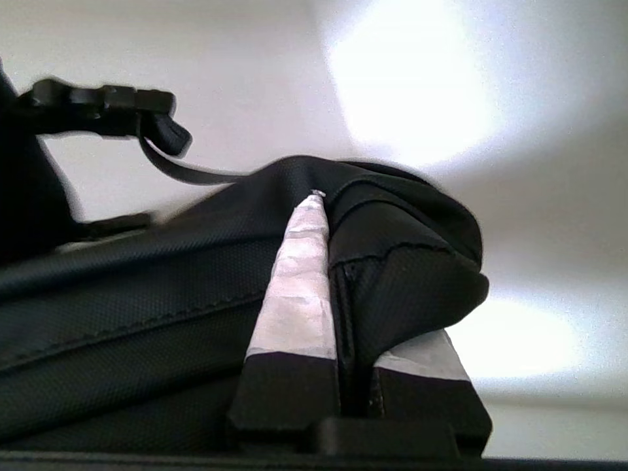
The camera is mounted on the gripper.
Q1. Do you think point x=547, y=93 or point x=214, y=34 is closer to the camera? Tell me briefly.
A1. Point x=547, y=93, I think.

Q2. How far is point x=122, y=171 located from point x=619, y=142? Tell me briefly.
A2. Somewhere around 51.1 cm.

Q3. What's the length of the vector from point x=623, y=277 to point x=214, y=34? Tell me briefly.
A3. Just about 55.4 cm.

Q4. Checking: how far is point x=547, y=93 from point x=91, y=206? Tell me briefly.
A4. Roughly 48.8 cm.

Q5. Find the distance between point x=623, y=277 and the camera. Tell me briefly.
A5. That's 43.2 cm.

